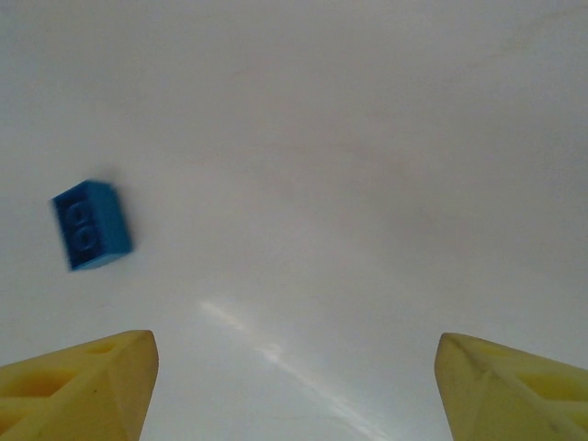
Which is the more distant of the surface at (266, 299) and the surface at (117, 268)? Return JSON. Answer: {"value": "surface at (117, 268)"}
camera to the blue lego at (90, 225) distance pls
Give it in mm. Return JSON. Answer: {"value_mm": 215}
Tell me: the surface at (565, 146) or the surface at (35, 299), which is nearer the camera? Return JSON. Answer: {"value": "surface at (565, 146)"}
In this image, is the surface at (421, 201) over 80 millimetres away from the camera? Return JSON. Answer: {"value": true}
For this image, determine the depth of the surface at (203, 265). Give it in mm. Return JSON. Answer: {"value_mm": 213}
